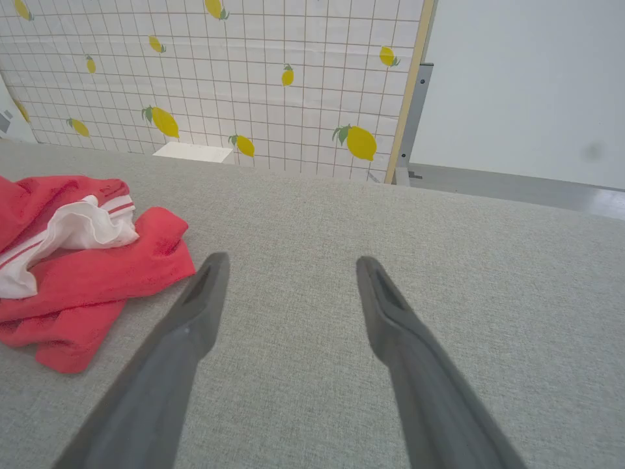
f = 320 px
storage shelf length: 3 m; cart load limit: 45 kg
what depth is point <579, 321> at 25.5 centimeters
Give me the depth of point <581, 221>. 37.8 centimeters
So how far away from us is the wall panel located at <255, 84> in this picture? 82.6 centimeters
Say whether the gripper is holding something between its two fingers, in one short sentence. No, there is nothing between the gripper's fingers.
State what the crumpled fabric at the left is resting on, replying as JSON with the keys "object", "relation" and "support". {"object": "crumpled fabric", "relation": "on", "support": "grey surface"}
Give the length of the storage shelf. 3 m
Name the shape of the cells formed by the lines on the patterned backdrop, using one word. Square
How far away does point <425, 235> sit from the point where this was shot? 32.4 centimeters
